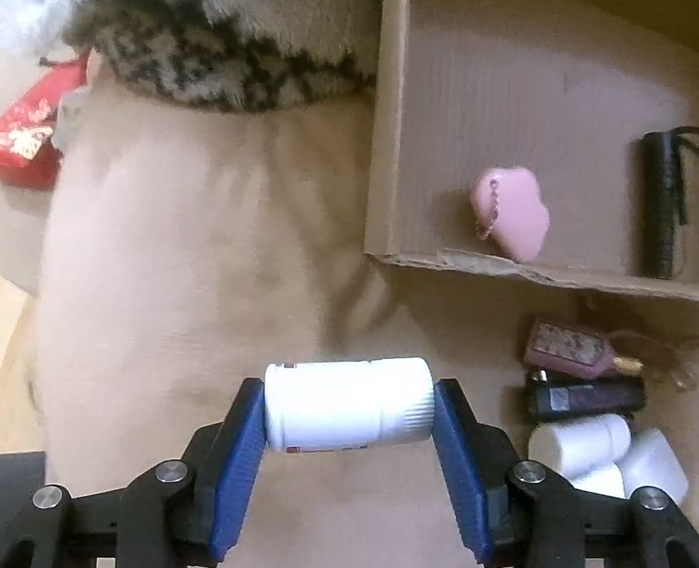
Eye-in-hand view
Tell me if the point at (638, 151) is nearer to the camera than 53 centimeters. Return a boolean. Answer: True
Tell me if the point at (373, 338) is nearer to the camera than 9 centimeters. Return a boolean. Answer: False
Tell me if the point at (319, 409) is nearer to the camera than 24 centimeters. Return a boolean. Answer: True
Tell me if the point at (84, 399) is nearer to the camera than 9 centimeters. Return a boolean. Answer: False
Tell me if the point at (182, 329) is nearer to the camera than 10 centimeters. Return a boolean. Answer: False
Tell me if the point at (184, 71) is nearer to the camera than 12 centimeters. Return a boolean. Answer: False
